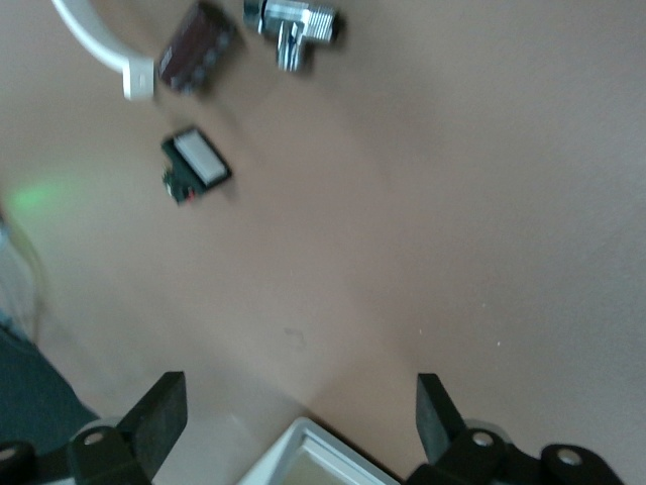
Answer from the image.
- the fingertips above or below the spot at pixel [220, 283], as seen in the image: Below.
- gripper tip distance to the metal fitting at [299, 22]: 0.21 m.
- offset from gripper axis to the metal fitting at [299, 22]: 0.01 m to the left, 0.19 m up.
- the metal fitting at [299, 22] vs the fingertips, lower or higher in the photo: Higher.
